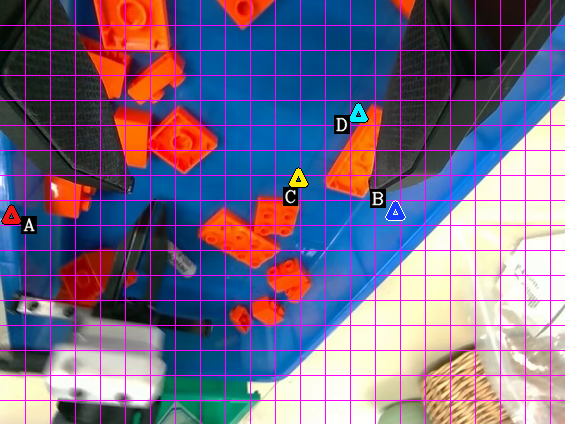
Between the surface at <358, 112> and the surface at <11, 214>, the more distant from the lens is the surface at <358, 112>.
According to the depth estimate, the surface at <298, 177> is 247 mm from the camera.
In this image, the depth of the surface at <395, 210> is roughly 234 mm.
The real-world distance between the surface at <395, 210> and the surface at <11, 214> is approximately 218 mm.
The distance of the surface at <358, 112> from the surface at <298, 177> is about 60 mm.
